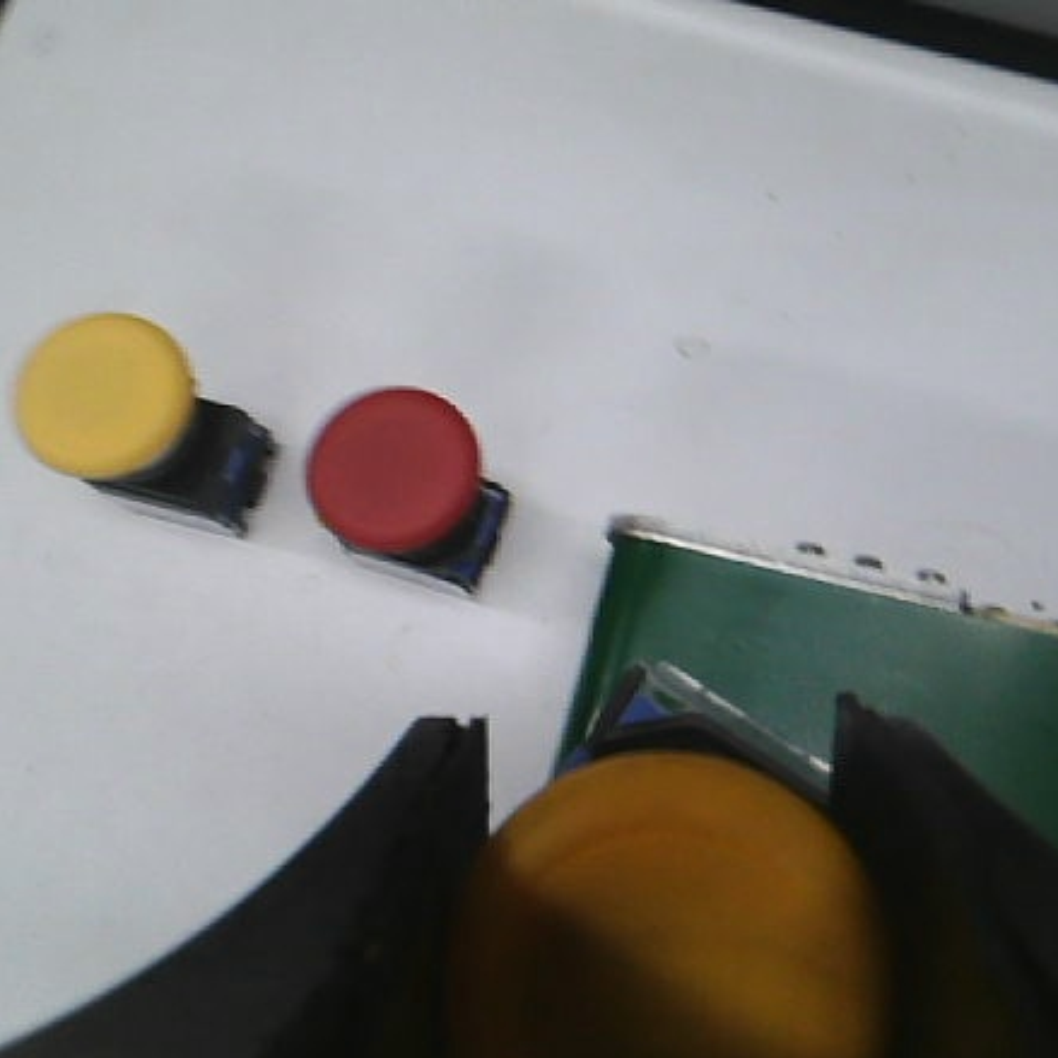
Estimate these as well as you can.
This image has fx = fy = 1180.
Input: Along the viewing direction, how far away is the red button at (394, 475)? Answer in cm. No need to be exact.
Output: 26
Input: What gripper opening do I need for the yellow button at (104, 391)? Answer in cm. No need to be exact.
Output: 4
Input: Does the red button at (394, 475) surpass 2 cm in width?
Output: yes
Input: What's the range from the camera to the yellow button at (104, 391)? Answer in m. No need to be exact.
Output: 0.26
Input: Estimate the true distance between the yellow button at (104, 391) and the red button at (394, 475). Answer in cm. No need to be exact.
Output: 7
